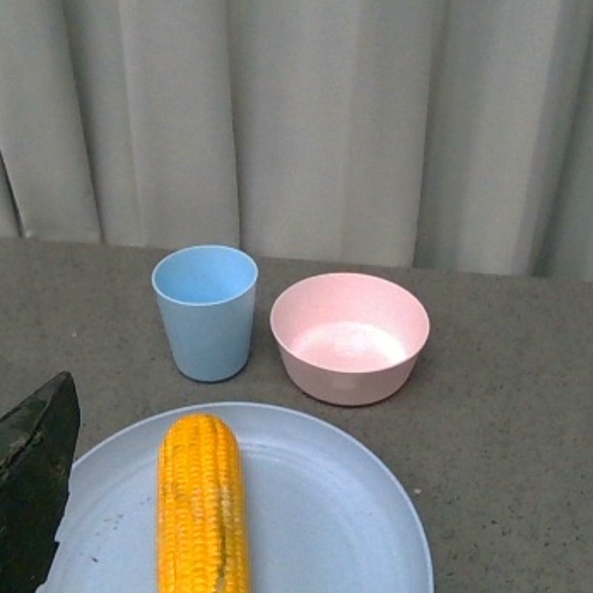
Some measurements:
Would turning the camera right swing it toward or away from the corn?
away from
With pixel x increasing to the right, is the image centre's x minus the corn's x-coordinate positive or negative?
positive
